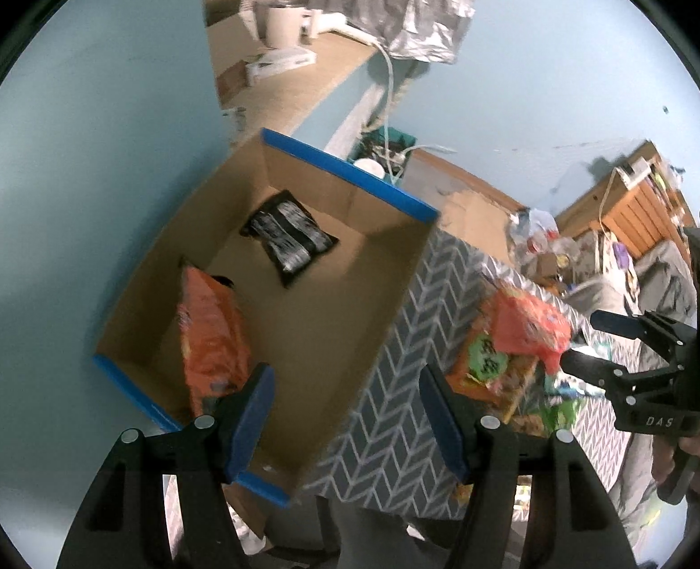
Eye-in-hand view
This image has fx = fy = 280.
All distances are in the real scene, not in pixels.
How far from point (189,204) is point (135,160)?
7.5 cm.

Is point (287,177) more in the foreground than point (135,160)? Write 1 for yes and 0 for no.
0

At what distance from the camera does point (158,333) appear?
26.4 cm.

